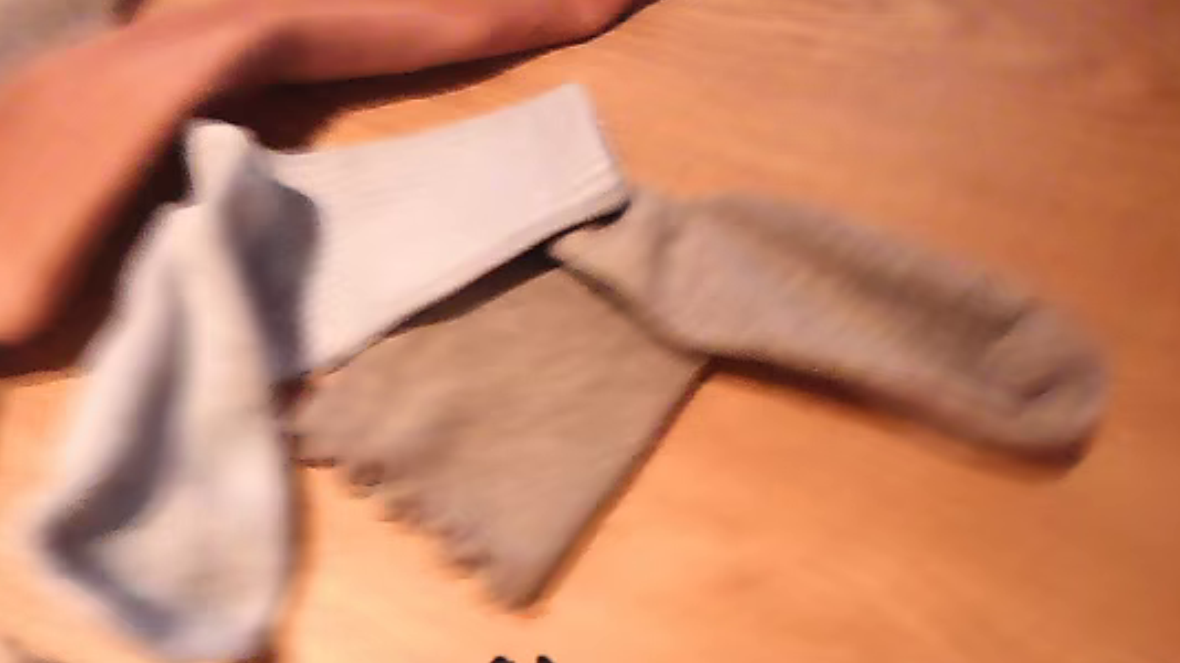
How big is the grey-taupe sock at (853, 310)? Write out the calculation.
Real size ≈ 14.9 cm
Edge pixels: (587, 227), (1105, 390)
Size in the image = √((1105 - 587)² + (390 - 227)²) = 543 px
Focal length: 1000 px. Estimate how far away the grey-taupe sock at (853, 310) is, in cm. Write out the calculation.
Depth = focal length × real size / size in the image = 1000 × 14.9 / 543 = 27.4 cm
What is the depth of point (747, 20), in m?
0.32
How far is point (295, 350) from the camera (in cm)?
26.7
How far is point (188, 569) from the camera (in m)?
0.24
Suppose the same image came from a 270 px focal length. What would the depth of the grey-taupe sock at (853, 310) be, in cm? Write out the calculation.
Depth = focal length × real size / size in the image = 270 × 14.9 / 543 = 7.4 cm
